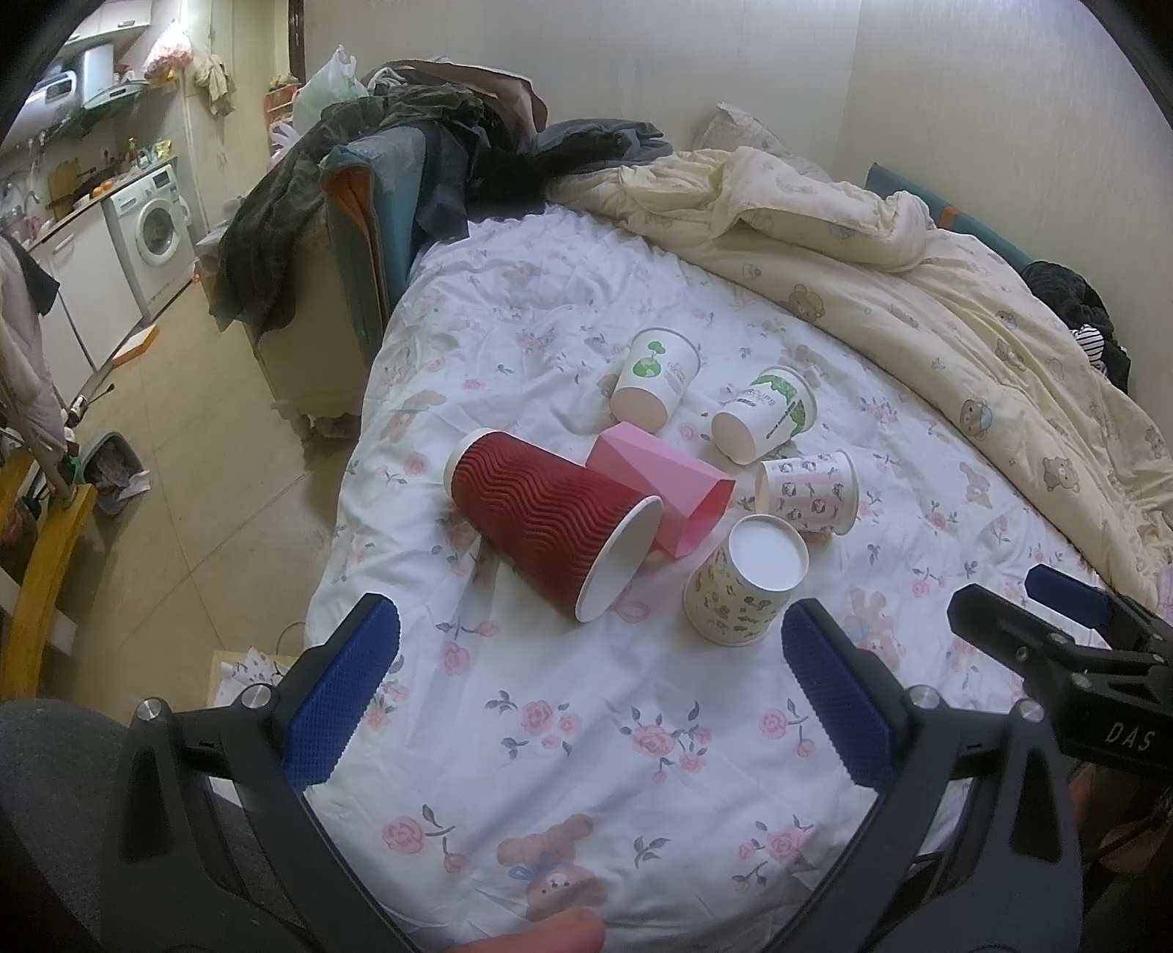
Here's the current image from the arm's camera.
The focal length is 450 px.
Query: To pan the camera from the panda-print cup near (812, 494) toward the red ribbed cup near (564, 520), which way should it not turn, right or left?
Result: Right
Query: After rotating the image 180 degrees, does the panda-print cup near (812, 494) appear to the left of the red ribbed cup near (564, 520)?
Result: Yes
